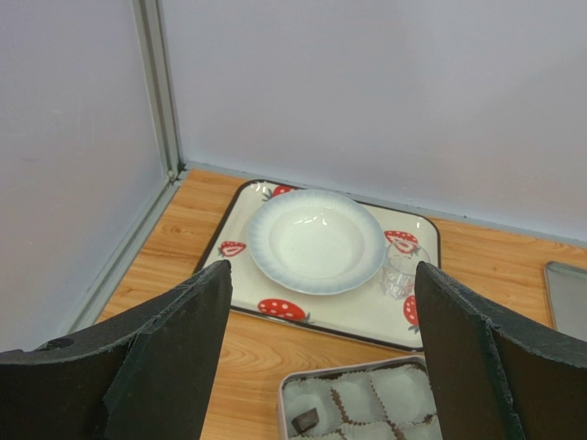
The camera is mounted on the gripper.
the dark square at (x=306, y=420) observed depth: 43.0cm
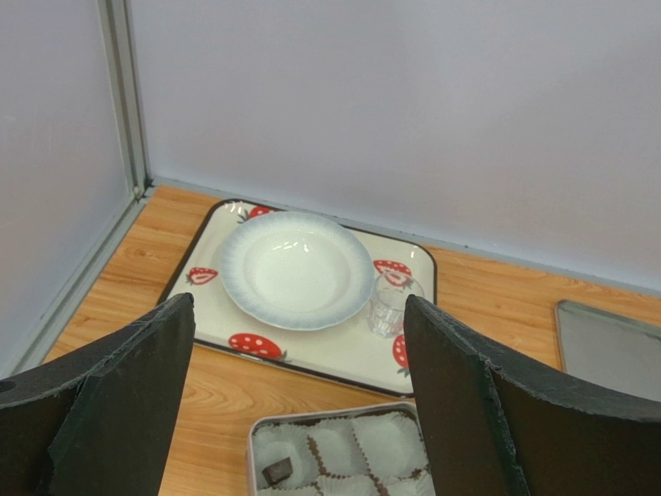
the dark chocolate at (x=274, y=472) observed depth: 42.7cm
